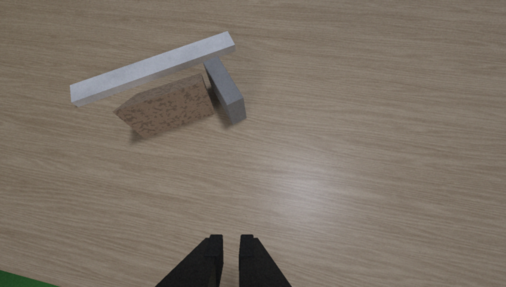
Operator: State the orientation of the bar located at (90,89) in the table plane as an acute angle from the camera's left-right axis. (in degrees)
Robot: 23
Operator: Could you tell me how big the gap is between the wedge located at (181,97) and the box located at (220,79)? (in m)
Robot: 0.006
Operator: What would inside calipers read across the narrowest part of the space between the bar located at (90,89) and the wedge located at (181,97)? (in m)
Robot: 0.012
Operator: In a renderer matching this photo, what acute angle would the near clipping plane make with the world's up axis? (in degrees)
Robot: 66
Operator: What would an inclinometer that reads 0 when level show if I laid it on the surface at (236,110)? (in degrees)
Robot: 90
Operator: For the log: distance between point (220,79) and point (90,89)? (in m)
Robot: 0.178
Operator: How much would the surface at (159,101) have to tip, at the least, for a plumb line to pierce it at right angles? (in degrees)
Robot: 90
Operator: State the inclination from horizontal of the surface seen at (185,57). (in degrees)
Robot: 0
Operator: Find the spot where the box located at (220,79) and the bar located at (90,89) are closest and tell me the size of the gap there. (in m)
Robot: 0.042
